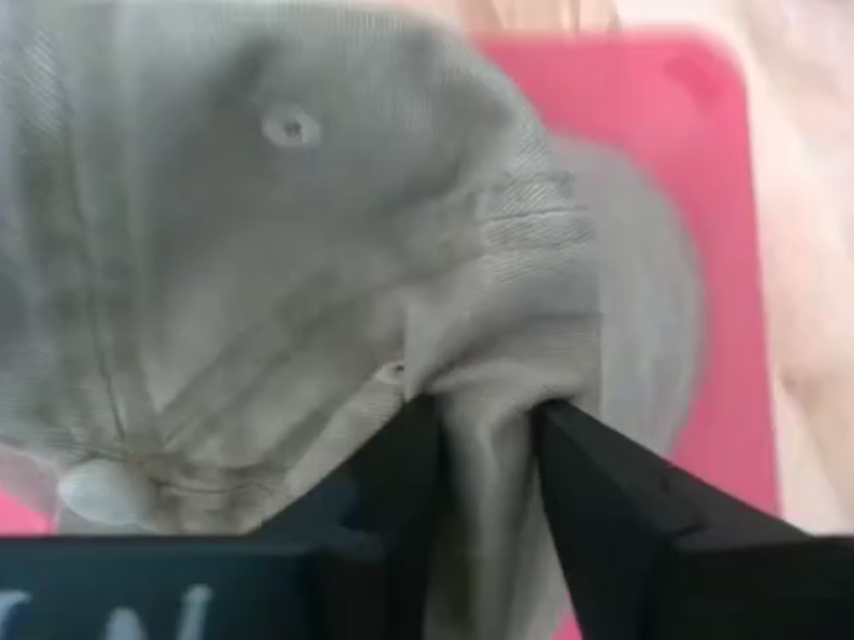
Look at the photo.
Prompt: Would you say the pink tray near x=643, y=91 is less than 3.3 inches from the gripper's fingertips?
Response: No

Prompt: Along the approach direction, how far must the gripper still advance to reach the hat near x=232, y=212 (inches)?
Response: 1.1 inches

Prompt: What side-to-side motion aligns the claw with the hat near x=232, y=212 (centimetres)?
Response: Left by 5.4 centimetres

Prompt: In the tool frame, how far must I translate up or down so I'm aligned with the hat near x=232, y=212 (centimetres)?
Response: Up by 3.6 centimetres

